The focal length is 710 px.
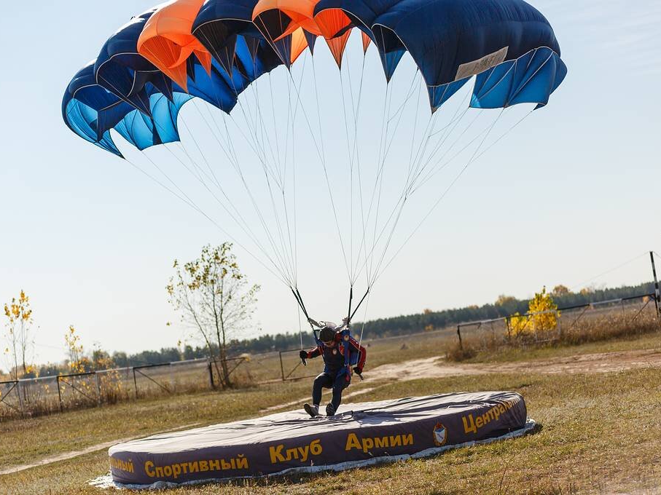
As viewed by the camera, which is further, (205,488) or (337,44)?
(337,44)

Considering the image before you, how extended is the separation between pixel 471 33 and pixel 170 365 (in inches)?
904

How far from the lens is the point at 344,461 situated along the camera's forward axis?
336 inches

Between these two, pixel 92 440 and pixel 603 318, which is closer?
pixel 92 440

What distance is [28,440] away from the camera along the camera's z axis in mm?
18129

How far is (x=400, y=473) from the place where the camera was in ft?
25.3

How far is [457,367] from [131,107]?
636 inches

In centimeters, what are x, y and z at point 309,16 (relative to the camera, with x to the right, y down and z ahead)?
(-30, -331, 1018)

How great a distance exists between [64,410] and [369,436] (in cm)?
1881

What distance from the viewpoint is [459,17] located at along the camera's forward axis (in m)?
9.59

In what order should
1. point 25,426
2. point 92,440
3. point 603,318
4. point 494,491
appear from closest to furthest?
point 494,491 → point 92,440 → point 25,426 → point 603,318

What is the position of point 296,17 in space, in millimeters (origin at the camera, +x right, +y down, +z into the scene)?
(-483, -3325, 10248)

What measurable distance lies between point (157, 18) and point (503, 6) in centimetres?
511

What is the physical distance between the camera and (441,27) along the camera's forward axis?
9.45 meters

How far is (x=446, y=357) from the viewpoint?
28417 millimetres

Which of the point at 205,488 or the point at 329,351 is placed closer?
the point at 205,488

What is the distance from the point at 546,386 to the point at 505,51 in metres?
8.04

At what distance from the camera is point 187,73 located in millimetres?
12915

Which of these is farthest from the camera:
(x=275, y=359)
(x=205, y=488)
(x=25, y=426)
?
(x=275, y=359)

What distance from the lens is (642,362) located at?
17.1m

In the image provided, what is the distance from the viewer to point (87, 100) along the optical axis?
41.9 ft

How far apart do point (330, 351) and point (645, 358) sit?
10.7 meters

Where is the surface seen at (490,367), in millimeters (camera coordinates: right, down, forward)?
(5226, 3950, 23311)
